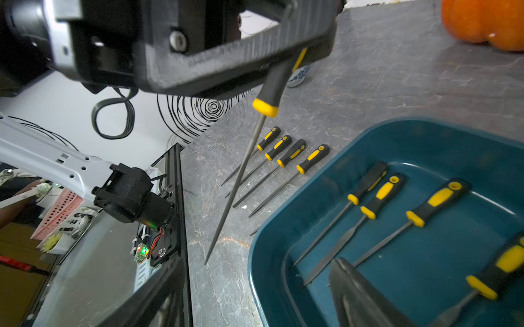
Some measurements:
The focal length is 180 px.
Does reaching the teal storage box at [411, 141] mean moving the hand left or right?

right

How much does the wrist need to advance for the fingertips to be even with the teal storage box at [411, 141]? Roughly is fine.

14 cm

